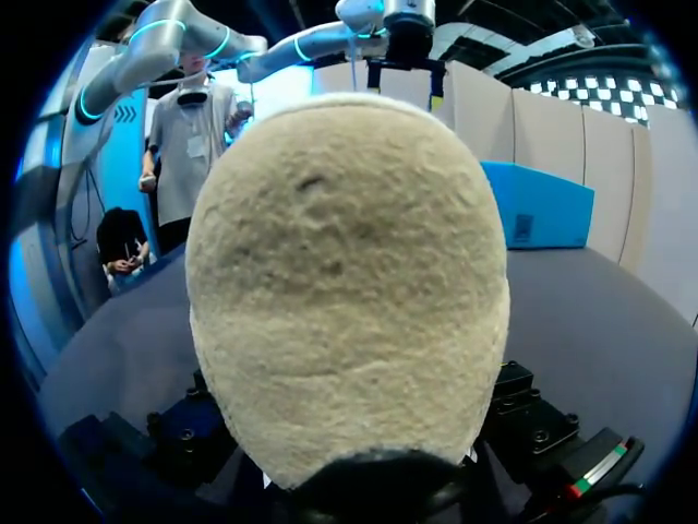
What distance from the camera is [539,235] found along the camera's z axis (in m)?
0.33

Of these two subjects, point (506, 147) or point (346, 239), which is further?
point (506, 147)

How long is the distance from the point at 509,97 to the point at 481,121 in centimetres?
59.0

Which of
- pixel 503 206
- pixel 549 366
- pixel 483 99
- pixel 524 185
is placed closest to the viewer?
pixel 549 366

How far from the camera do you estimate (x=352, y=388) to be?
0.141ft

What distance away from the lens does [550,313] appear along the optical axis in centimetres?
16.9

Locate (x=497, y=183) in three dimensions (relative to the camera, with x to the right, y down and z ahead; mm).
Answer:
(225, -143, 323)

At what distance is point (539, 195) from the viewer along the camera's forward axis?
293 millimetres

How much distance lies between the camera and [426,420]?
1.73 inches

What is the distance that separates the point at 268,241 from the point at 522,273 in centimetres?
30.6

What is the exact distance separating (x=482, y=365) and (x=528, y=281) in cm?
24.9

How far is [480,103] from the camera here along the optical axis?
4.485ft

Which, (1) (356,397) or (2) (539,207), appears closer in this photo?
(1) (356,397)

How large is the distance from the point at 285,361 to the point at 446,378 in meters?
0.04

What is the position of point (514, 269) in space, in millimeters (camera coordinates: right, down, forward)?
(201, 1, 263)

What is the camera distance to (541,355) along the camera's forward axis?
5.01 inches

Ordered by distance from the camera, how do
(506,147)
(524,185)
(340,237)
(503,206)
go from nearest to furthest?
(340,237) → (524,185) → (503,206) → (506,147)

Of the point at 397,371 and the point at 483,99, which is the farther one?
the point at 483,99

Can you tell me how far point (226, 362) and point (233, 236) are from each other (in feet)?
0.10

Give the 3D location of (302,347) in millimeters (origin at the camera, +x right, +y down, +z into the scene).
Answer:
(-12, 16, 43)

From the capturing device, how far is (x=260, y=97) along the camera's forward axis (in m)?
1.29

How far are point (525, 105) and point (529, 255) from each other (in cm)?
227.1

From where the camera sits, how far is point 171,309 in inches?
7.20
